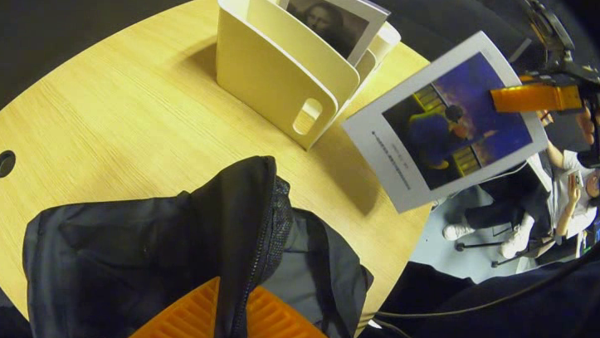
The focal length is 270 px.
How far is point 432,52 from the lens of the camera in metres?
1.140

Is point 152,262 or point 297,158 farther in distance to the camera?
point 297,158

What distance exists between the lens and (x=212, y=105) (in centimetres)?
42.9

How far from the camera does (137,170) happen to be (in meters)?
0.340

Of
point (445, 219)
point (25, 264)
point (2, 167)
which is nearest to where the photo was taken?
point (25, 264)

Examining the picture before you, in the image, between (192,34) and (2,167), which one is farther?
(192,34)

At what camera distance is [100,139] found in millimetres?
338

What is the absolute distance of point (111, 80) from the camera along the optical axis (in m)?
0.388

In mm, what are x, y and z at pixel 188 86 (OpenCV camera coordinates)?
(-193, -174, 432)

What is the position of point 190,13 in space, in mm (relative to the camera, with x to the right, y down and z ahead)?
(-241, -456, 526)

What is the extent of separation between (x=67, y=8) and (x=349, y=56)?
0.511 metres

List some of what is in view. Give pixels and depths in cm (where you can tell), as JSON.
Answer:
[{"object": "portrait-covered book", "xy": [331, 20], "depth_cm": 35.4}, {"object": "wooden table", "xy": [130, 118], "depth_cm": 37.1}, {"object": "black schoolbag", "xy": [97, 267], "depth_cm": 22.8}, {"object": "seated person", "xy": [529, 209]}, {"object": "blue-covered book", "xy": [446, 126]}, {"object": "cream bookshelf", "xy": [271, 72], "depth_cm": 34.8}]

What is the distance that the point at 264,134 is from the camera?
1.426 ft

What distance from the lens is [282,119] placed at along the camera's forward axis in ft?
1.371

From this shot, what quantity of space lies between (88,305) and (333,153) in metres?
0.456

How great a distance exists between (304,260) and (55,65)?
0.640m

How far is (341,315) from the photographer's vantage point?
0.310 metres

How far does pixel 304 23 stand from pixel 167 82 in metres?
0.274
